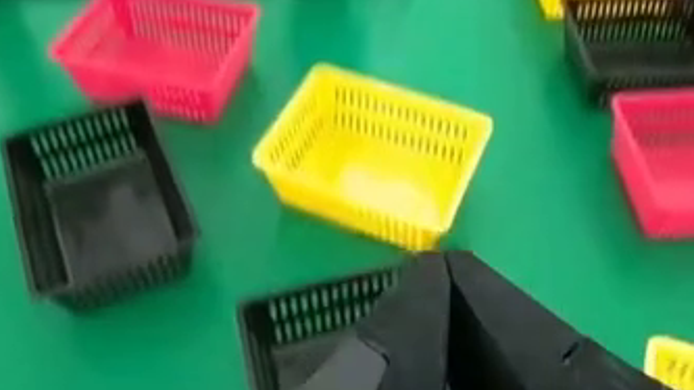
Question: Along the approach direction, how far is the black basket located at (107, 228) past the fingertips? Use a full sentence.
Answer: In the gripper's forward direction, the gap from the tips to the black basket located at (107, 228) measures 35.6 cm.

Question: Lateral offset direction of the black basket located at (107, 228) relative to the TCP: left or right? Use a full sentence.
Answer: Relative to the end effector, the black basket located at (107, 228) falls on the left.

